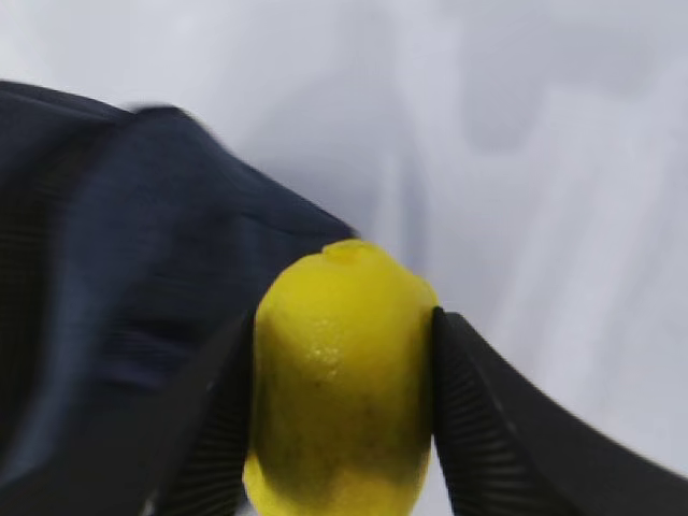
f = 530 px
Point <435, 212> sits 302mm from the camera.
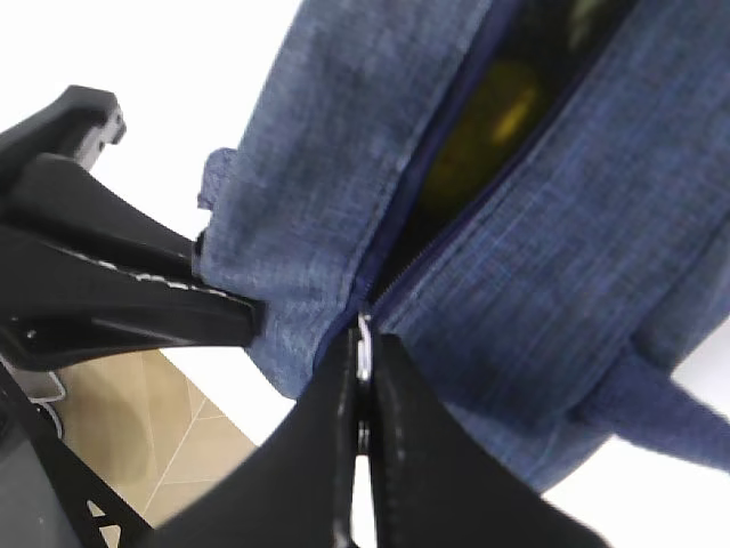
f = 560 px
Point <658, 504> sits 297mm from the camera.
